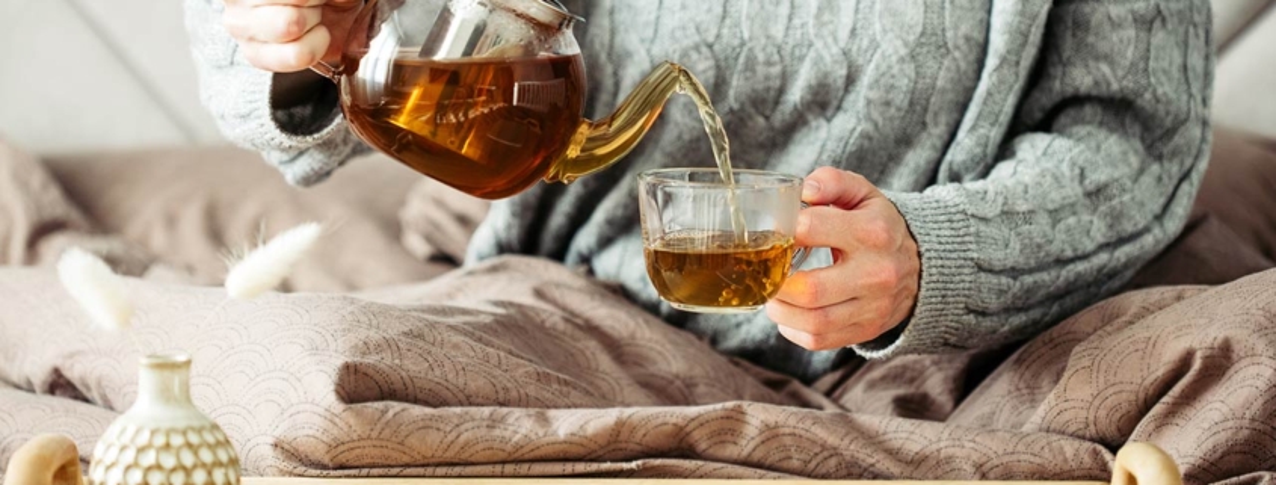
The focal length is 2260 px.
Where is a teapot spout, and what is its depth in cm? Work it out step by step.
Position in the image: (618, 126)
Opposite edges: (545, 180), (684, 68)
Size in the image = sqrt((684 - 545)^2 + (180 - 68)^2) = 179 px
True size ≈ 9.8 cm
Distance from the camera = focal length * true size / size in the image = 2260 * 9.8 / 179 = 123.7 cm
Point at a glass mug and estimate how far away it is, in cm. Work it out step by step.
Position in the image: (713, 237)
Opposite edges: (642, 230), (805, 248)
Size in the image = sqrt((805 - 642)^2 + (248 - 230)^2) = 164 px
True size ≈ 8.7 cm
Distance from the camera = focal length * true size / size in the image = 2260 * 8.7 / 164 = 119.9 cm
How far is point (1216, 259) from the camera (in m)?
1.699
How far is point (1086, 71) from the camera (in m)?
1.588
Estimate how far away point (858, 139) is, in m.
1.605
